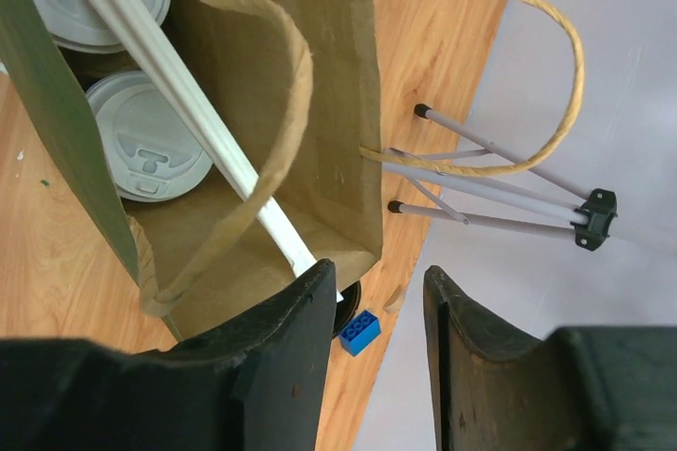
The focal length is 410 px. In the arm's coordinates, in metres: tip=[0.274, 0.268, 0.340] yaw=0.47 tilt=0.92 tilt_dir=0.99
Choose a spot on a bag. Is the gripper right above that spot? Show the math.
Bag: at (228, 42)
Going straight down, the gripper lands at: (155, 158)
Gap right in the image ≈ 0.048 m
Gap up in the image ≈ 0.072 m
Image right, in the arm's axes = (cos(yaw), sin(yaw)) = (cos(0.47), sin(0.47)) = (0.892, 0.453)
Image up, in the arm's axes = (-sin(yaw), cos(yaw)) = (-0.453, 0.892)
Move = gap right · image right + gap up · image up = 0.048 · (0.892, 0.453) + 0.072 · (-0.453, 0.892) = (0.010, 0.086) m
Goal = tip + move = (0.274, 0.268) + (0.010, 0.086) = (0.284, 0.354) m
Length of the move = √(0.010² + 0.086²) = 0.087 m
Lined up (within 0.02 m)? 0.087 ≥ 0.02, so no
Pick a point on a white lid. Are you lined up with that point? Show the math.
White lid: at (159, 160)
Going straight down, the gripper lands at: (155, 158)
Gap right in the image ≈ 0.003 m
Gap up in the image ≈ -0.001 m
Image right, in the arm's axes = (cos(yaw), sin(yaw)) = (cos(0.47), sin(0.47)) = (0.892, 0.453)
Image up, in the arm's axes = (-sin(yaw), cos(yaw)) = (-0.453, 0.892)
Move = gap right · image right + gap up · image up = 0.003 · (0.892, 0.453) + (-0.001) · (-0.453, 0.892) = (0.003, 0.000) m
Goal = tip + move = (0.274, 0.268) + (0.003, 0.000) = (0.277, 0.268) m
Length of the move = √(0.003² + 0.000²) = 0.003 m
Lined up (within 0.02 m)? 0.003 < 0.02, so yes
